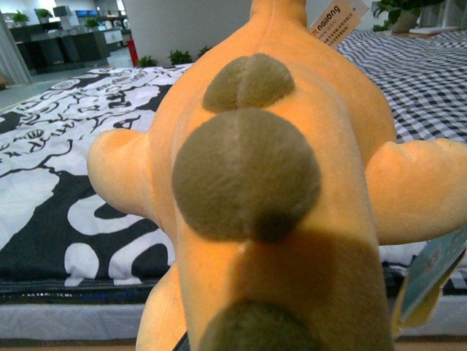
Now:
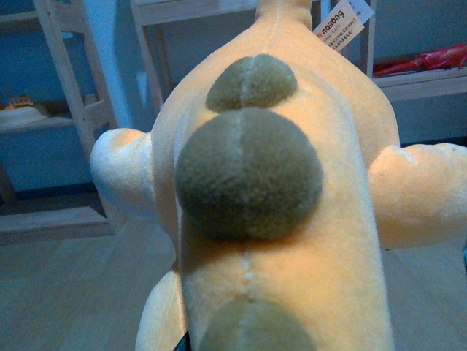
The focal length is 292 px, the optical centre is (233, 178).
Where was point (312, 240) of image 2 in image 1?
moved
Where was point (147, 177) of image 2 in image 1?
moved
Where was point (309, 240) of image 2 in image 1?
moved
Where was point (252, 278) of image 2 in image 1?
moved
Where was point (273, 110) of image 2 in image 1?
moved
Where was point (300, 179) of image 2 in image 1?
moved
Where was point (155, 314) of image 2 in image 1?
moved
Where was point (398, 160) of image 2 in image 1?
moved
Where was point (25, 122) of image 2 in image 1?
out of view
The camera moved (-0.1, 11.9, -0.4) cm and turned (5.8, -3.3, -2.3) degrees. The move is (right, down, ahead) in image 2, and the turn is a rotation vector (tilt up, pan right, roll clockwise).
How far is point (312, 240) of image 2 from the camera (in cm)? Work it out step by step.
Same point in image 1: it moved, so can't triangulate
Estimated depth ≈ 6.1 cm
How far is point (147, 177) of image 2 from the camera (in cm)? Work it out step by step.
Same point in image 1: it moved, so can't triangulate
Estimated depth ≈ 12.1 cm
